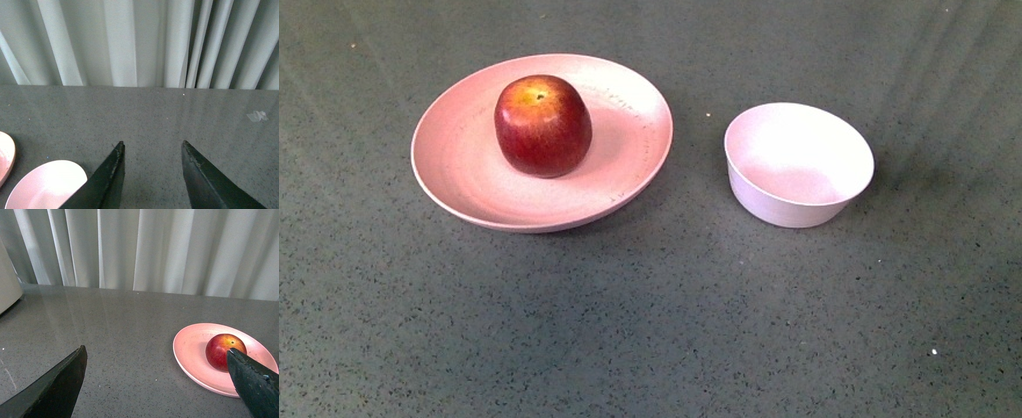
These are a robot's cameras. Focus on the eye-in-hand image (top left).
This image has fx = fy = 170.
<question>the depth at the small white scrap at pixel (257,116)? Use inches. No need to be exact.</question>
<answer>Somewhere near 19 in.</answer>
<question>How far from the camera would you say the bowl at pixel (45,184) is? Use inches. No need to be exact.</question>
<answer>I'd say 12 in.</answer>
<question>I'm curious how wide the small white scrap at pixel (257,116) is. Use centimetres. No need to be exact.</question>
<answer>About 5 cm, judging by the image.</answer>
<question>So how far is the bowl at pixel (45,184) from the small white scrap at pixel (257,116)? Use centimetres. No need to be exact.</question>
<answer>They're about 54 cm apart.</answer>
